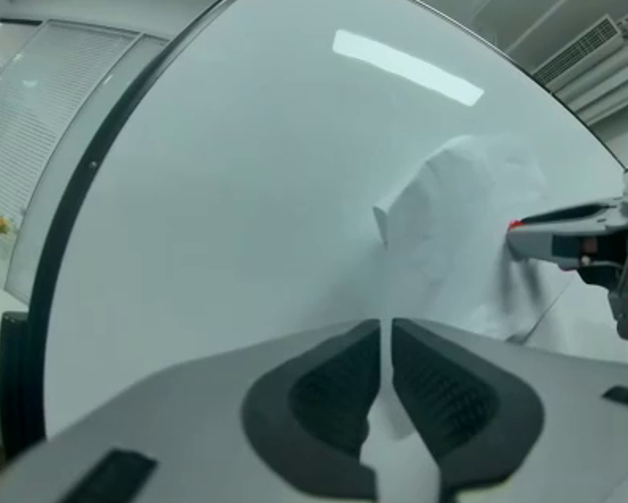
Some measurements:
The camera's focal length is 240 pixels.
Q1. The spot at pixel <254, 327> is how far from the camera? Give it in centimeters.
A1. 14.8 cm

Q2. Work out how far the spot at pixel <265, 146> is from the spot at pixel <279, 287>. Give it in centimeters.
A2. 10.0 cm

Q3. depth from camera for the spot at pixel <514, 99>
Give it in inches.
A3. 9.7 in

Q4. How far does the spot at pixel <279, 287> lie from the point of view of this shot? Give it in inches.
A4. 6.1 in

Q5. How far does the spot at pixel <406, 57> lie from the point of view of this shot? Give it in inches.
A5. 8.5 in

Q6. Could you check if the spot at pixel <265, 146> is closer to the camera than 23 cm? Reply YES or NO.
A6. YES

